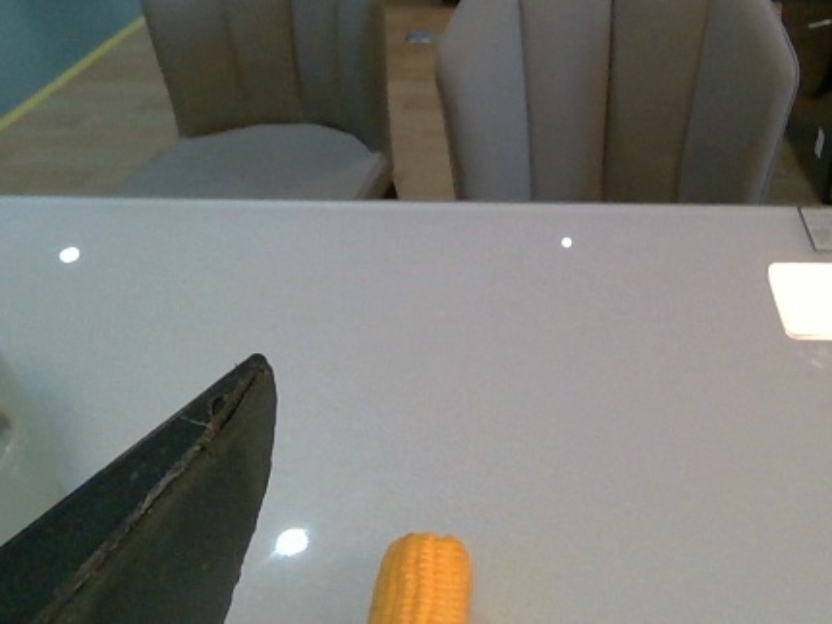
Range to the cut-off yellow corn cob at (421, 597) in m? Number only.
0.364

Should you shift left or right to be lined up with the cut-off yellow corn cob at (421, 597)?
left

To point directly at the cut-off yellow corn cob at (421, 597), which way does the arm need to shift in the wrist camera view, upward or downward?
down

